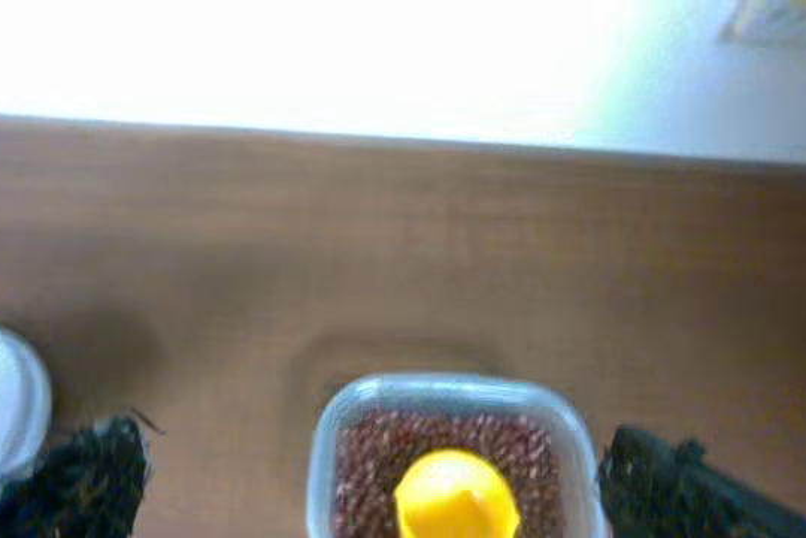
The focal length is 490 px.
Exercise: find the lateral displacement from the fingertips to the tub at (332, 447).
In the left-right direction, the tub at (332, 447) is displaced from the claw by 2.8 centimeters to the left.

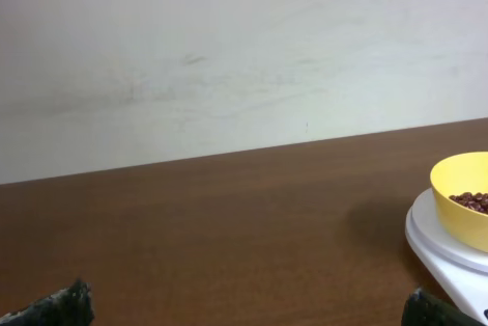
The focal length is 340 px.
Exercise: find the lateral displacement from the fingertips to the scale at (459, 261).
In the left-right direction, the scale at (459, 261) is displaced from the claw by 18.1 centimeters to the right.

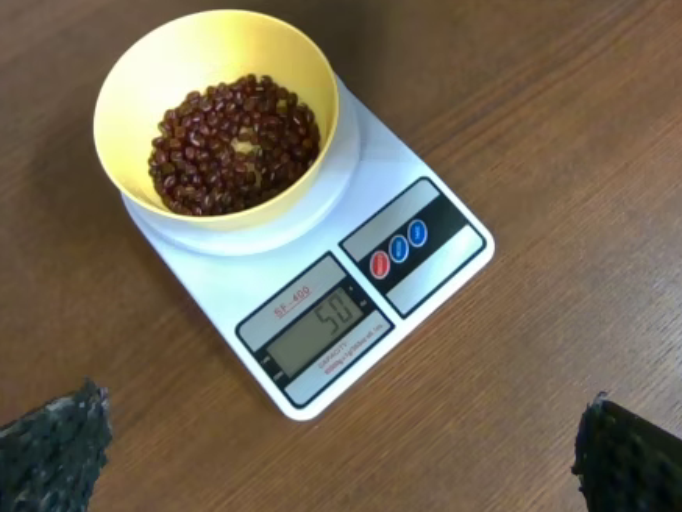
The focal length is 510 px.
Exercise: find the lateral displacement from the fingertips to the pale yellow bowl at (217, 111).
In the left-right direction, the pale yellow bowl at (217, 111) is displaced from the claw by 7.6 centimeters to the left.

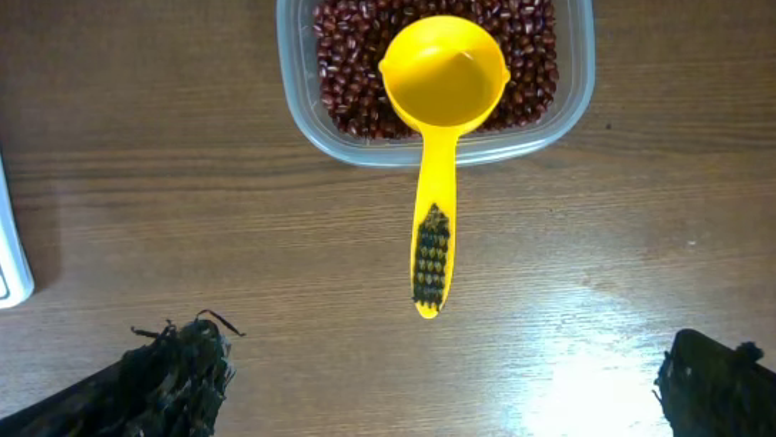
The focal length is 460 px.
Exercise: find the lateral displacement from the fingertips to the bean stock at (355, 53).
In the left-right direction, the bean stock at (355, 53) is displaced from the claw by 5.4 centimeters to the left.

